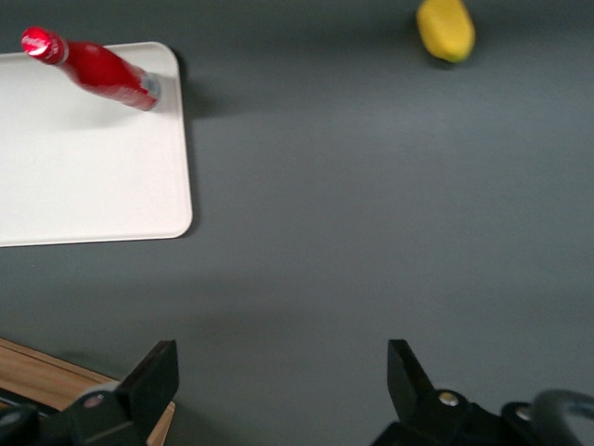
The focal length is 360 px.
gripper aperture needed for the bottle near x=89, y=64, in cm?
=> About 4.7 cm, judging by the image.
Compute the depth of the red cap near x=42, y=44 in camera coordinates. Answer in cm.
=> I'd say 31.1 cm.
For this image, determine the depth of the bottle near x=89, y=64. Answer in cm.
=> Estimated at 35.6 cm.
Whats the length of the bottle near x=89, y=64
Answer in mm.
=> It's 172 mm long.
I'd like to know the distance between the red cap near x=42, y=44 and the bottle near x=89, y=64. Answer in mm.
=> About 48 mm apart.
